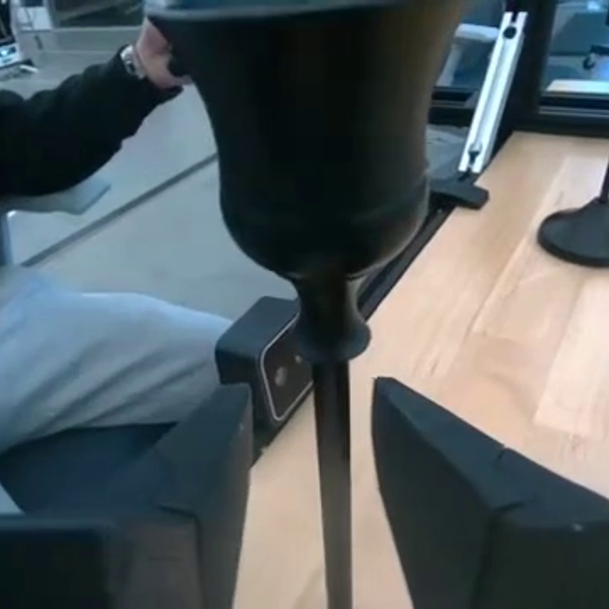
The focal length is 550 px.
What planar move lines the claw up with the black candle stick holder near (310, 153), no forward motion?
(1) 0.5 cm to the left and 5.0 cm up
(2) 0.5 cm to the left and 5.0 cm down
1

